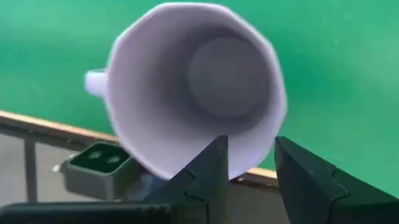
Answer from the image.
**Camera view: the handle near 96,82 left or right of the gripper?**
left

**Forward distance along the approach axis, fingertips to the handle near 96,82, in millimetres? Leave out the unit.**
40

